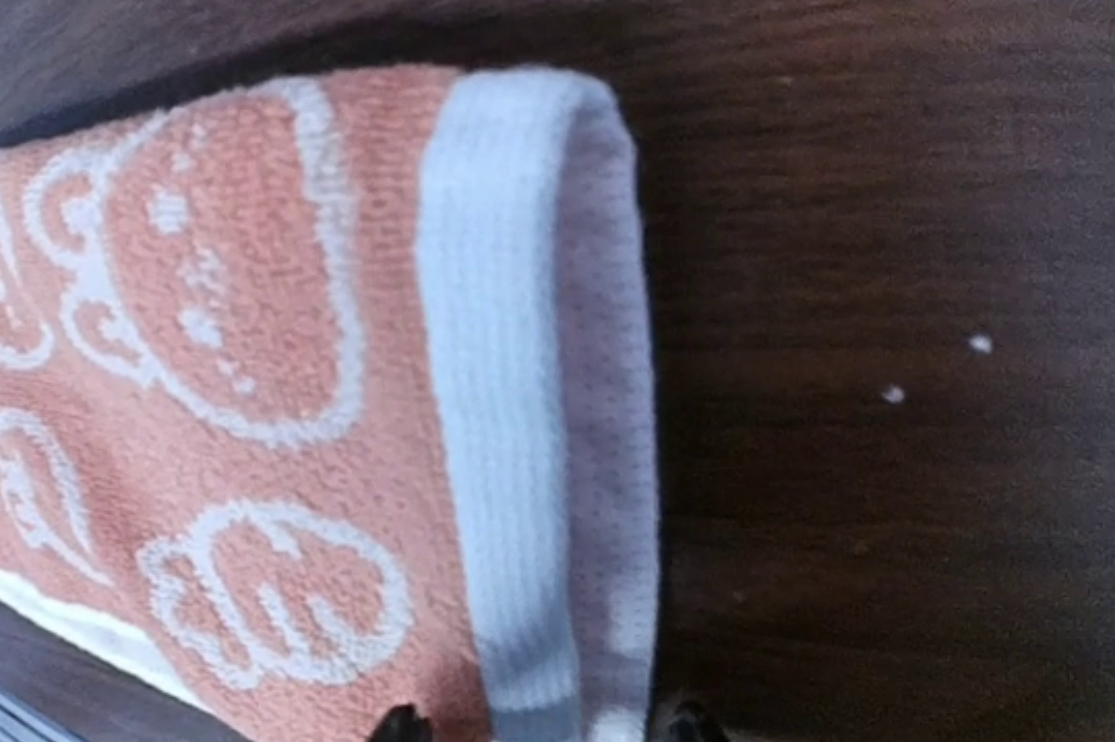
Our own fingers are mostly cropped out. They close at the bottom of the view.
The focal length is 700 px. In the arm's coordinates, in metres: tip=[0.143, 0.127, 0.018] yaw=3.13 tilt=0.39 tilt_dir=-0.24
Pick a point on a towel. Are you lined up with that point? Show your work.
Towel: at (259, 381)
Spot straight below the gripper: (545, 736)
Gap right in the image ≈ -0.034 m
Gap up in the image ≈ 0.054 m
Image right, in the arm's axes = (cos(yaw), sin(yaw)) = (cos(3.13), sin(3.13)) = (-1.000, 0.012)
Image up, in the arm's axes = (-sin(yaw), cos(yaw)) = (-0.012, -1.000)
Move = gap right × image right + gap up × image up = -0.034 × (-1.000, 0.012) + 0.054 × (-0.012, -1.000) = (0.033, -0.054) m
Goal = tip + move = (0.143, 0.127) + (0.033, -0.054) = (0.176, 0.073) m
Distance to move = √(0.033² + (-0.054)²) = 0.063 m
Lined up (within 0.02 m)? 0.063 ≥ 0.02, so no
